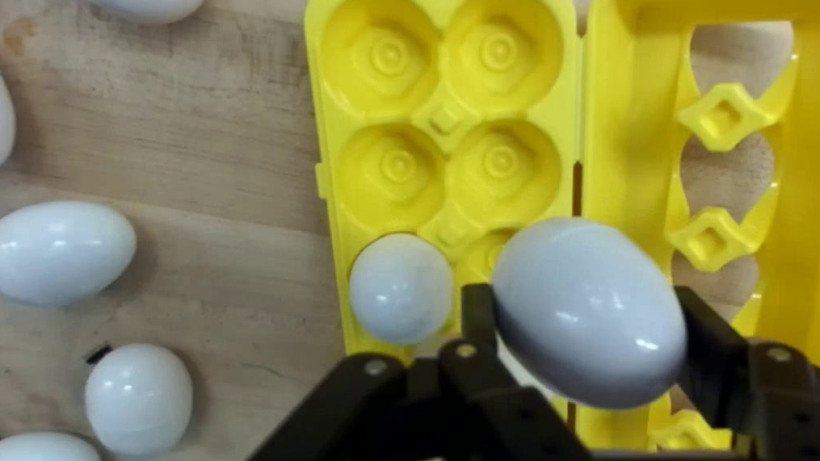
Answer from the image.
For the holder and the white egg, whose distance to the camera is larger?
holder
Can I get the width of the white egg, in cm? Digits only.
5.5
